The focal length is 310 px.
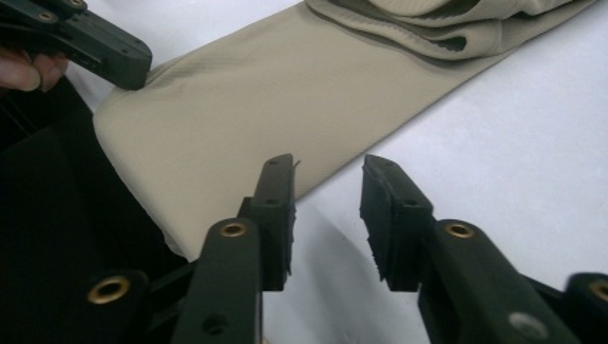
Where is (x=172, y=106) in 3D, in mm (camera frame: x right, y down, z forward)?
(-71, -36, 170)

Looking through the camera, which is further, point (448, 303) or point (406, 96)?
point (406, 96)

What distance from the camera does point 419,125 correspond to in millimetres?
148

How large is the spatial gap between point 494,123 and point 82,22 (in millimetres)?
218

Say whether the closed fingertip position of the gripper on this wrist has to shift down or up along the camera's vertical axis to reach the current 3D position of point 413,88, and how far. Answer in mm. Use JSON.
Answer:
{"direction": "up", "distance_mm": 50}

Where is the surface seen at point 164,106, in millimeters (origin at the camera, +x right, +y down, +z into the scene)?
(-76, -36, 171)

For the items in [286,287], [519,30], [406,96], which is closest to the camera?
[286,287]

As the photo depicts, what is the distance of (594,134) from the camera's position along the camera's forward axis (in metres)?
0.137

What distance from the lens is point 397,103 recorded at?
15.7cm

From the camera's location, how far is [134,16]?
0.251 meters

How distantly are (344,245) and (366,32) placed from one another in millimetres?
143

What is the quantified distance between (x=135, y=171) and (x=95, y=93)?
3.63 inches

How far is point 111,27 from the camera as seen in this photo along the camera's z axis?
0.178 meters

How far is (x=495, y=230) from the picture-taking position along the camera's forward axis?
0.114 metres

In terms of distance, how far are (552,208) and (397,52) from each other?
0.373ft

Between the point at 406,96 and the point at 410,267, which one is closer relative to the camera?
the point at 410,267

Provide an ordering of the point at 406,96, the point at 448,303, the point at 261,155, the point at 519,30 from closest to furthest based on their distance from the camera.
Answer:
the point at 448,303
the point at 261,155
the point at 406,96
the point at 519,30

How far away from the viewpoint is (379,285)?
0.346 ft

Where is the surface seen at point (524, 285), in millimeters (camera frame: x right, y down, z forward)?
(38, 20, 53)

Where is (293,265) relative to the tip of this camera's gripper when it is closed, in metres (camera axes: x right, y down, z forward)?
(-0.013, 0.028, 0.001)

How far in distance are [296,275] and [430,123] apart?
0.311 feet

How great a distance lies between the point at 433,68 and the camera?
17.2cm

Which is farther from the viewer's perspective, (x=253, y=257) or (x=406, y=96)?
(x=406, y=96)

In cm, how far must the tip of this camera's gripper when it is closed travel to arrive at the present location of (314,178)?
1.9

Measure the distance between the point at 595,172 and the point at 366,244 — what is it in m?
0.099

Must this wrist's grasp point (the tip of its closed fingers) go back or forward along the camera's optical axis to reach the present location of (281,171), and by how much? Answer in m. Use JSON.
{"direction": "back", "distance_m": 0.019}

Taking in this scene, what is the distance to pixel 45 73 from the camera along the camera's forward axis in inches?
7.49
